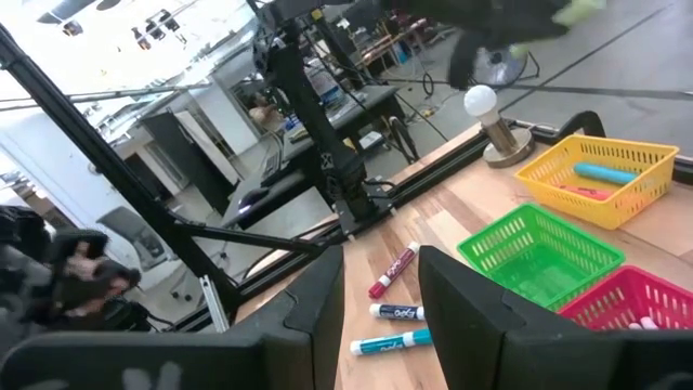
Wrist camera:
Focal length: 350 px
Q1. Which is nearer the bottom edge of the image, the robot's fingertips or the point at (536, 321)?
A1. the point at (536, 321)

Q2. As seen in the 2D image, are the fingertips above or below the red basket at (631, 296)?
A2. above

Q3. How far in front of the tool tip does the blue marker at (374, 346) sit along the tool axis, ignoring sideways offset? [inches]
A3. about 10 inches

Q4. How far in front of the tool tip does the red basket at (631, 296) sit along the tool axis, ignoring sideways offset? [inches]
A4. about 7 inches

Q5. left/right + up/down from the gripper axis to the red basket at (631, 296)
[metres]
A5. right 0.25 metres, down 0.14 metres

